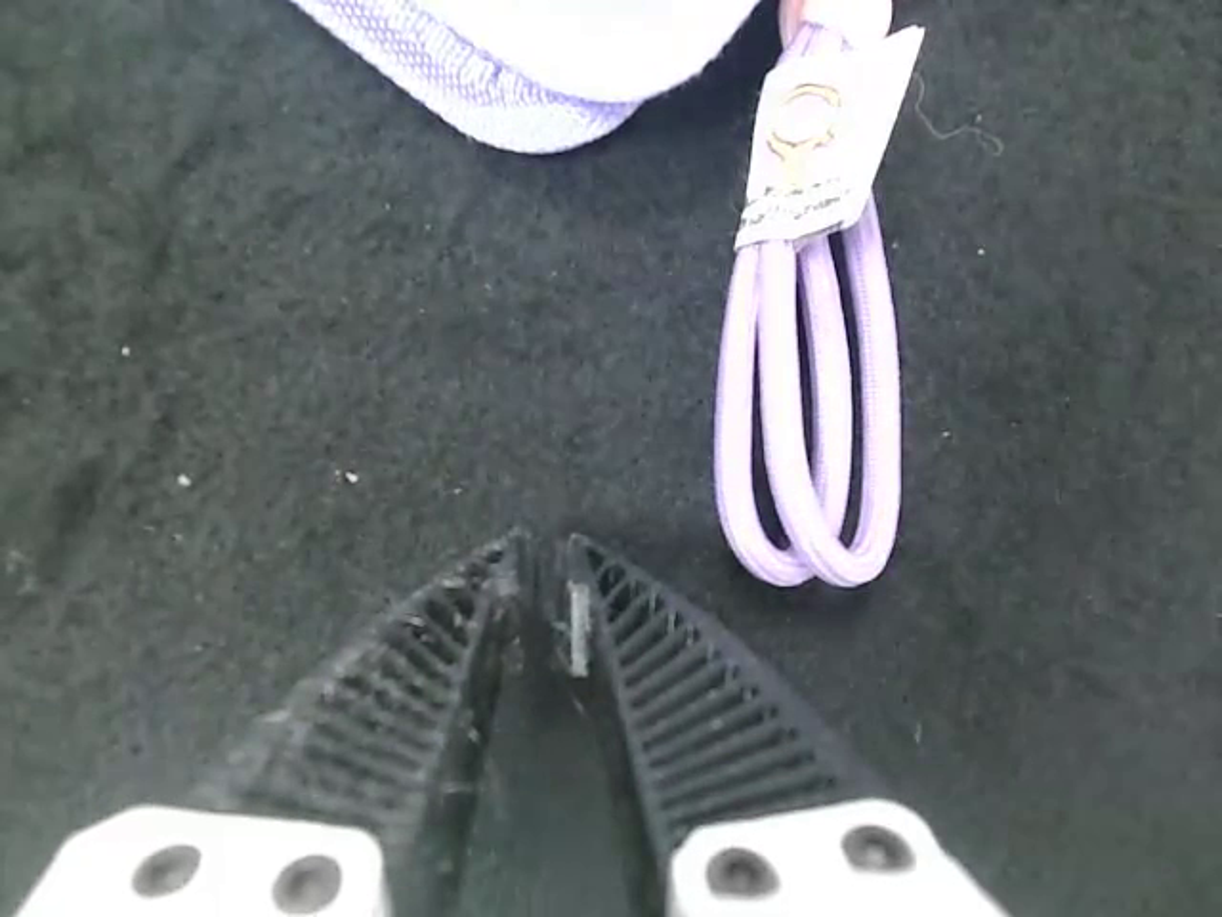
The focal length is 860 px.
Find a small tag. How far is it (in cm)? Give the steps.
Location: (829, 109)
Opposite edges: (758, 114), (883, 156)
Size in pixels = √((883 - 758)² + (156 - 114)²) = 132 px
Actual size ≈ 2.2 cm
Depth = focal length × actual size / size in pixels = 860 × 2.2 / 132 = 14.3 cm
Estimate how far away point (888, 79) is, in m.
0.14
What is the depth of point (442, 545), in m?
0.15
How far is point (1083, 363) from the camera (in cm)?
16.7
